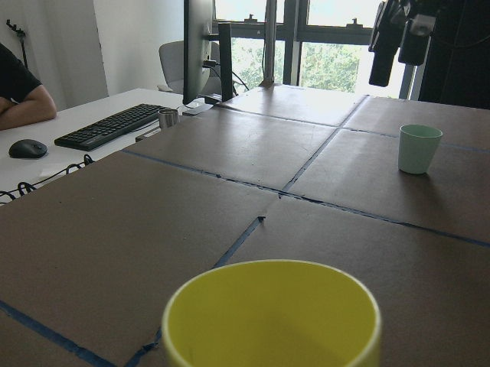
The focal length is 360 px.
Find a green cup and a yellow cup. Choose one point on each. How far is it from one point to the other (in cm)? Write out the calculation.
Green cup: pixel (419, 139), depth ≈ 66.2 cm
Yellow cup: pixel (268, 313), depth ≈ 15.6 cm
Gap across the image ≈ 34.4 cm
Depth gap = 66.2 − 15.6 = 50.6 cm
Straight-line distance = √(gap across the image² + depth gap²) = √(34.4² + 50.6²) = 61.2 cm
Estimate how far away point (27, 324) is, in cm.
38.3
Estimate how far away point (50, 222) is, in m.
0.56
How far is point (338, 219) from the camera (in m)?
0.56
